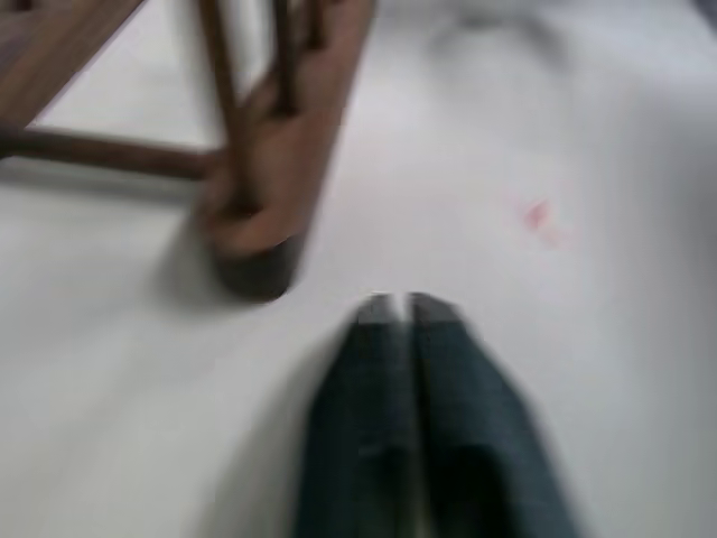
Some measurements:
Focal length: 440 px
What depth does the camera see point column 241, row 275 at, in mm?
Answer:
98
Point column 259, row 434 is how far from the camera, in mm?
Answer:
86
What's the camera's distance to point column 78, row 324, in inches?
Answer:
3.8
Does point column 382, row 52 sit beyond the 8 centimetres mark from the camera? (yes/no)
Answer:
Yes
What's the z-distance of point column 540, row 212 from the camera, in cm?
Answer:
12.9
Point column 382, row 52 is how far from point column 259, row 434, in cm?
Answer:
15.6
